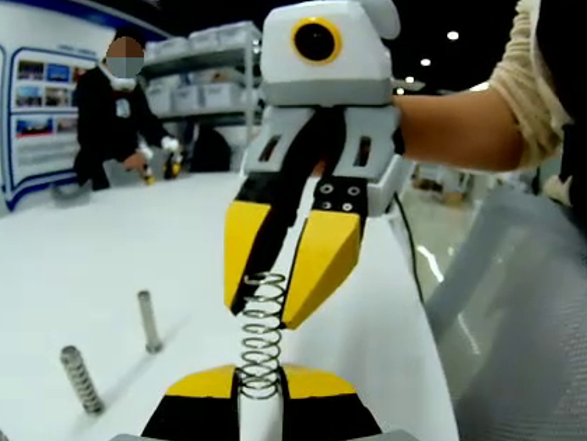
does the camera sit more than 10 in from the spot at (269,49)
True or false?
false

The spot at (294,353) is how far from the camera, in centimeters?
23.9 cm.

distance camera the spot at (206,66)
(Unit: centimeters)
Estimated at 253.8 cm.

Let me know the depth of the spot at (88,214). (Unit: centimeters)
I'd say 69.8 cm.

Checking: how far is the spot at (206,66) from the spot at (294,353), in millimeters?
It comes to 2936 mm.

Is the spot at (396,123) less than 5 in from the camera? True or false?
false

